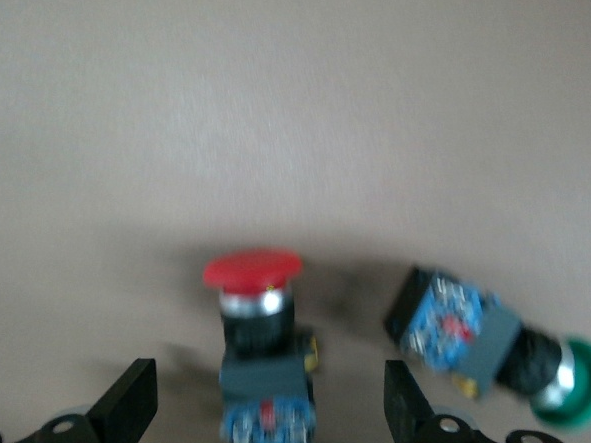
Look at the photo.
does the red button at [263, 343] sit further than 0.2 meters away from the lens no
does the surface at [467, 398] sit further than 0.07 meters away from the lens yes
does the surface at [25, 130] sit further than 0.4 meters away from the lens no
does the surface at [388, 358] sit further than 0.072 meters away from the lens yes
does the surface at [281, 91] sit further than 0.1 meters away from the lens yes
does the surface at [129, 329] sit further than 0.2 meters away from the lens no
